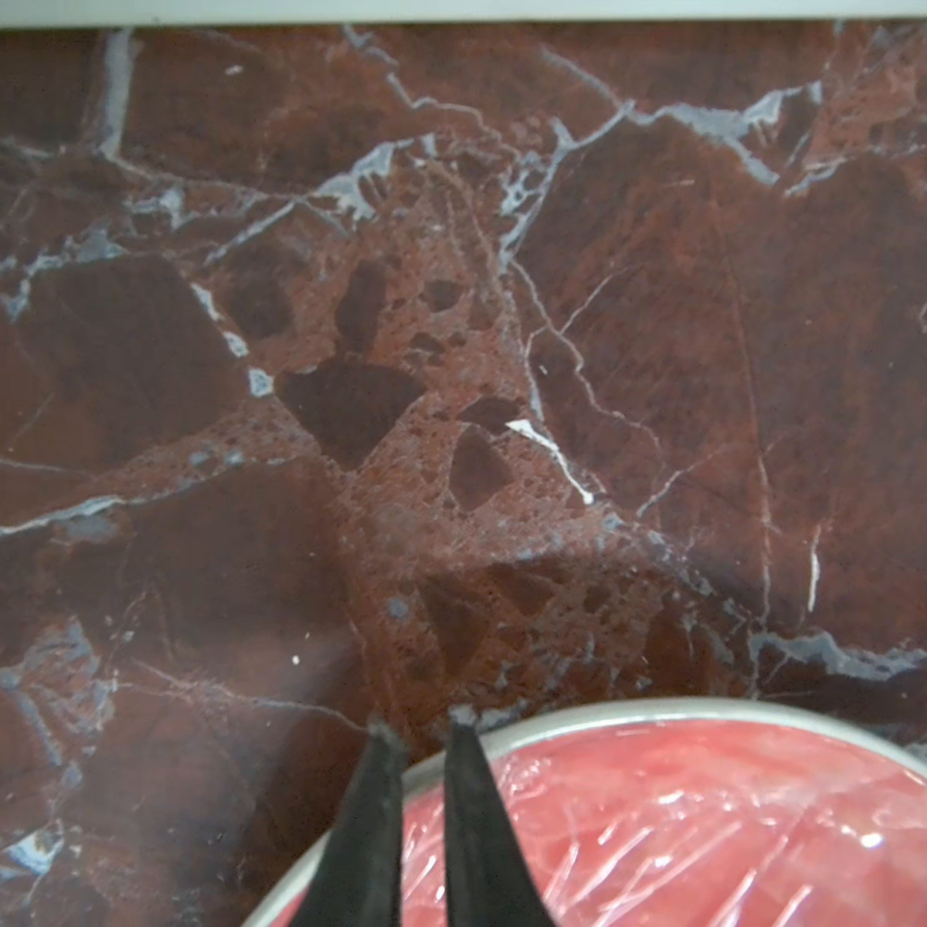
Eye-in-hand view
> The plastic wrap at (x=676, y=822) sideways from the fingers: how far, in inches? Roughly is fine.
Right by 2 inches
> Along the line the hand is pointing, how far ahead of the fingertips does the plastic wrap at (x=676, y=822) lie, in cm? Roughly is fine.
Approx. 1 centimetre
